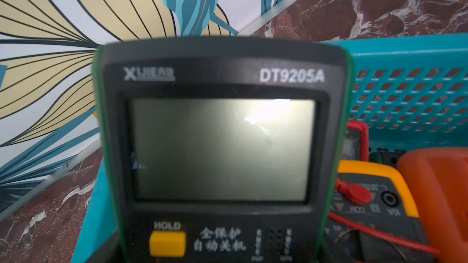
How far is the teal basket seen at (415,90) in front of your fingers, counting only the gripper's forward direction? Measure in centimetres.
8.2 cm.
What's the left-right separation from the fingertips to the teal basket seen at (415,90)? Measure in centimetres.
16.0 cm right.
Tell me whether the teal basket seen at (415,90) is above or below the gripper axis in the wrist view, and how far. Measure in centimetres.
4.5 cm up.
